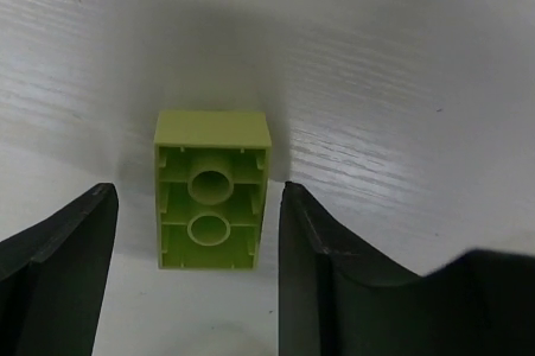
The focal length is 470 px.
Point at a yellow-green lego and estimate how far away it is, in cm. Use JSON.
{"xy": [211, 152], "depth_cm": 13.1}
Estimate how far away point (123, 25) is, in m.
0.13
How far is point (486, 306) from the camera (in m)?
0.04
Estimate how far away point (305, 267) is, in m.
0.10
